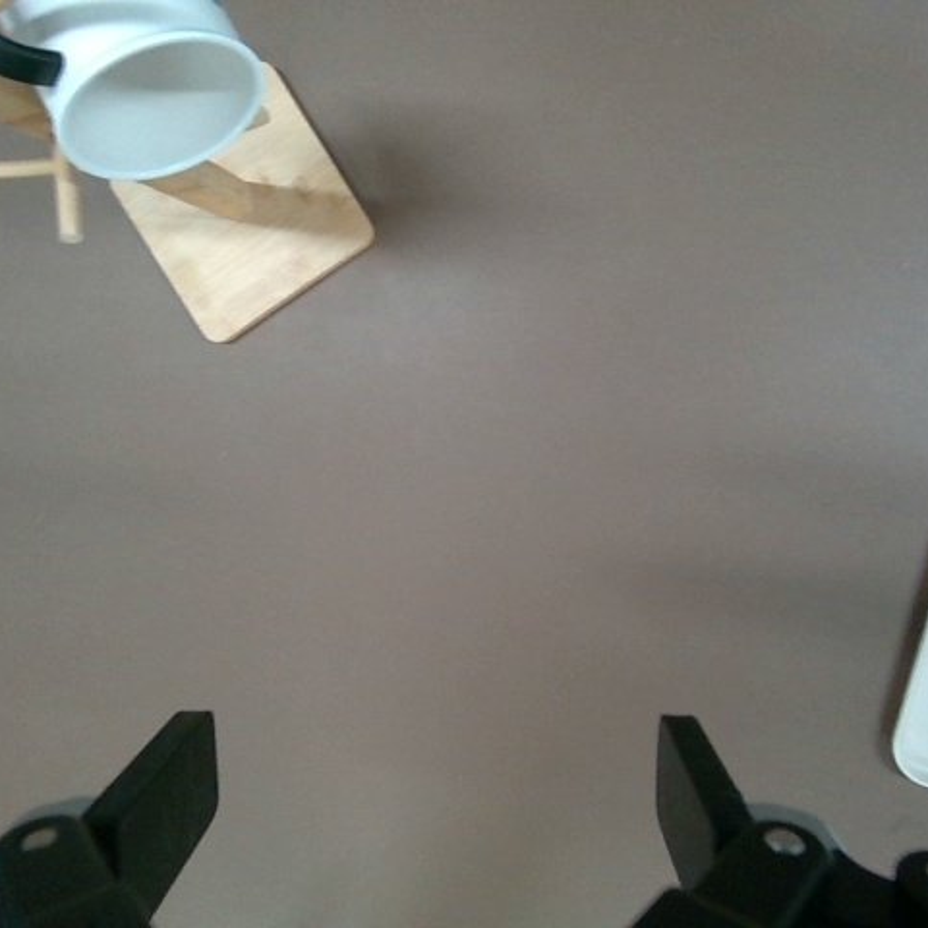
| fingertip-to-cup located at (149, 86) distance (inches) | 12.1 |
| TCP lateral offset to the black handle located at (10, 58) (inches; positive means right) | -6.7 |
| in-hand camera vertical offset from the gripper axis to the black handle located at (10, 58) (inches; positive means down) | -8.2 |
